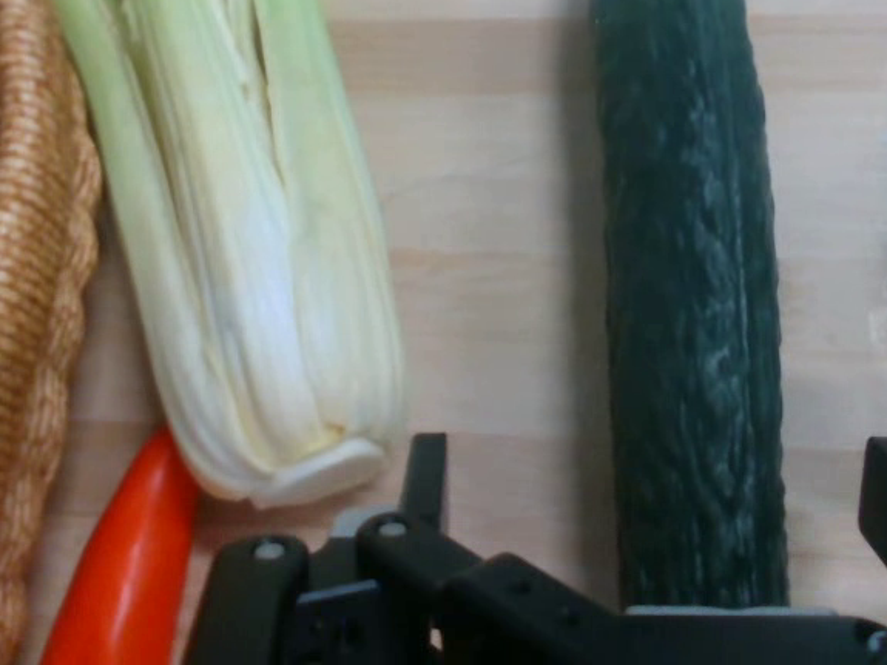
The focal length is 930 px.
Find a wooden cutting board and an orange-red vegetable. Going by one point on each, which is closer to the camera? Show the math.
Wooden cutting board: pixel (494, 156), depth ≈ 25.4 cm
Orange-red vegetable: pixel (125, 574), depth ≈ 20.8 cm
Depths: 20.8 < 25.4
Closer to the camera: orange-red vegetable
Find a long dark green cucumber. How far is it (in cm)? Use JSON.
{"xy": [687, 280], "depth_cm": 19.6}
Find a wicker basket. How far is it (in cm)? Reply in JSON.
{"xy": [39, 312], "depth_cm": 18.3}
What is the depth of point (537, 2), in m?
0.267
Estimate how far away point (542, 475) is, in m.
0.226
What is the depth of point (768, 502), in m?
0.185
